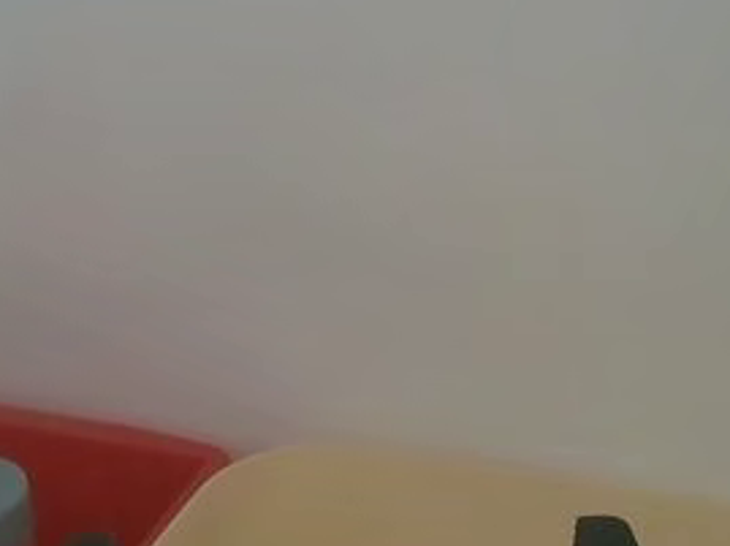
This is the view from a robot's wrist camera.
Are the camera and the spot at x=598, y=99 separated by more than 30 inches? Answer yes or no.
No.
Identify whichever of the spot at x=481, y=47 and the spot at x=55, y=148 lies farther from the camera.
The spot at x=55, y=148.
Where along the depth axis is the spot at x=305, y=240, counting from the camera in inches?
17.1 inches.
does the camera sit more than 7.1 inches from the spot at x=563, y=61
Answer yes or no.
Yes.
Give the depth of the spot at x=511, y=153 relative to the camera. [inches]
15.6 inches.
